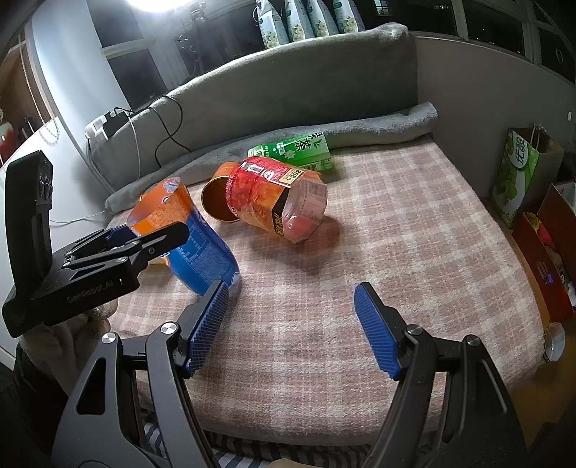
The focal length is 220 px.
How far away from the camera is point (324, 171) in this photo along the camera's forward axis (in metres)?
0.328

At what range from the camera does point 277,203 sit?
204mm

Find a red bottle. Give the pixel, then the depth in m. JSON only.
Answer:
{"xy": [281, 198], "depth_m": 0.202}

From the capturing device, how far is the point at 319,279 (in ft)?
0.688

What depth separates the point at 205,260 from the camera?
0.622 ft

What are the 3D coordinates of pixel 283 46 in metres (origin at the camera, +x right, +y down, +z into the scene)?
(-0.009, -0.309, 0.284)

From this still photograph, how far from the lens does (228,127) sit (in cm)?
39.5

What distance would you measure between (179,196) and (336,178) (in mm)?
220

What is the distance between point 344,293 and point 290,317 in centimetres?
5.4

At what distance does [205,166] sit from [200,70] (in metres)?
0.947

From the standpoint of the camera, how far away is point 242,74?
314mm

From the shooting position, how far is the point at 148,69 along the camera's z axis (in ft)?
2.439

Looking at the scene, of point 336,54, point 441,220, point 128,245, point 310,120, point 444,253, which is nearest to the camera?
point 128,245

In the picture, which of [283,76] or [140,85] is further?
[140,85]

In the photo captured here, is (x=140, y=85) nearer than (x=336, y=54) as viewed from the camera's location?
No

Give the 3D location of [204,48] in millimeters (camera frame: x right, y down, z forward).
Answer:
(-445, -942, 813)

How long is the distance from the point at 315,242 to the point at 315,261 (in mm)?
27

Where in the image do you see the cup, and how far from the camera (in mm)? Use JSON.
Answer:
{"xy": [194, 237], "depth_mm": 177}

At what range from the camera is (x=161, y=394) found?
0.041m
